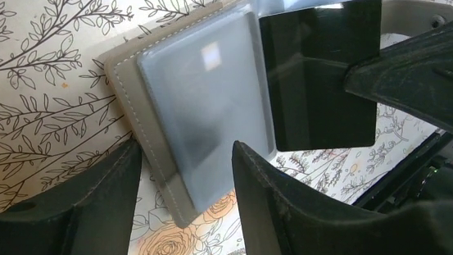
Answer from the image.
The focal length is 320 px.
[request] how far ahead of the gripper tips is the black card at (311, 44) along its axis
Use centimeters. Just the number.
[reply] 4.2
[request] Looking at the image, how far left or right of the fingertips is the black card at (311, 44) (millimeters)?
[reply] right 61
